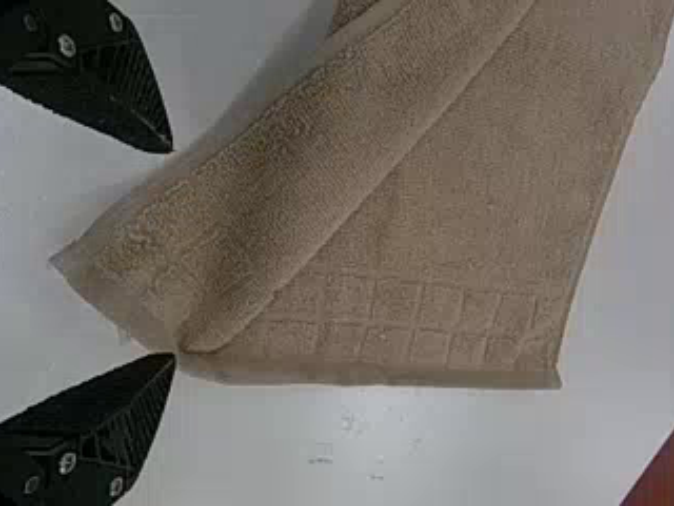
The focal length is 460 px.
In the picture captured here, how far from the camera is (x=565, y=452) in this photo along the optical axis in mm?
367

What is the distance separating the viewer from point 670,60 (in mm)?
273

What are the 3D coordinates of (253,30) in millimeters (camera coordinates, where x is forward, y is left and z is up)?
(202, 37, 98)

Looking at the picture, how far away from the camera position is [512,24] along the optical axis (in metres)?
0.229

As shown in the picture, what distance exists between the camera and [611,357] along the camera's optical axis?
0.346 m

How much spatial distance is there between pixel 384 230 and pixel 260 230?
0.069m

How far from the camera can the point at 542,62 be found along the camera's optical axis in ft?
0.808

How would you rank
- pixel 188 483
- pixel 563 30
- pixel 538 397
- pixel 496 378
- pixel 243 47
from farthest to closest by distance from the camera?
pixel 538 397 → pixel 496 378 → pixel 188 483 → pixel 563 30 → pixel 243 47

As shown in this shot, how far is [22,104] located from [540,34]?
0.249 metres

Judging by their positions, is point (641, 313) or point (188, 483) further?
point (641, 313)

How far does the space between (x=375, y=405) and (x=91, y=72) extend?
24.1 centimetres

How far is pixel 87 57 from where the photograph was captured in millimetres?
125

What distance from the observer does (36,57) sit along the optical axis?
0.114 m

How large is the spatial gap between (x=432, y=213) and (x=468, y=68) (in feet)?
0.255

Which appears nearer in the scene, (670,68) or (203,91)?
(203,91)

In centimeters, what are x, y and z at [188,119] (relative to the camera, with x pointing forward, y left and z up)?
(20.7, 6.7, 6.0)

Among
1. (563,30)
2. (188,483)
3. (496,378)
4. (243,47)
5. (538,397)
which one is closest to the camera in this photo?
(243,47)

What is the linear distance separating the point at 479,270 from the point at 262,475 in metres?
0.184

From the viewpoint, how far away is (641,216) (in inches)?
12.09

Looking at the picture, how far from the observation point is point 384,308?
265 mm

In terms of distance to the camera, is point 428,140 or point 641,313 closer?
point 428,140

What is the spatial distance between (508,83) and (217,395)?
235 millimetres

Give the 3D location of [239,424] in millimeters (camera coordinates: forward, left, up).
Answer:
(268, 57, -100)
